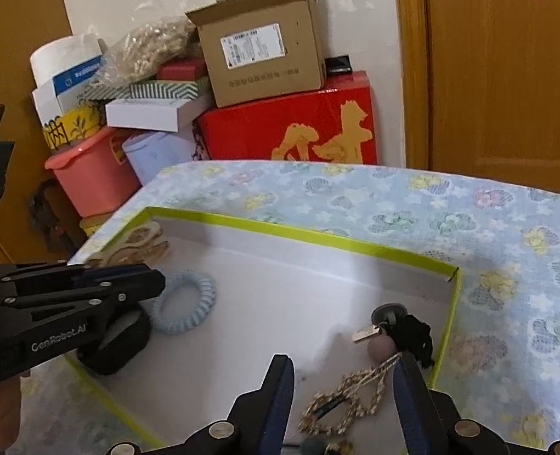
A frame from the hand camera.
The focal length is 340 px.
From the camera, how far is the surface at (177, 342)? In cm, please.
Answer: 21.2 cm.
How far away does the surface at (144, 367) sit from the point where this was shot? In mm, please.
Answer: 203 mm.
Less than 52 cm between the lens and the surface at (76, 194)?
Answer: No.
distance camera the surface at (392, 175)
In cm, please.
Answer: 30.5 cm.
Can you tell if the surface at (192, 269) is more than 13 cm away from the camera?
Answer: Yes.
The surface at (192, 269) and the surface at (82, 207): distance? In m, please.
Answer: 0.765 m.
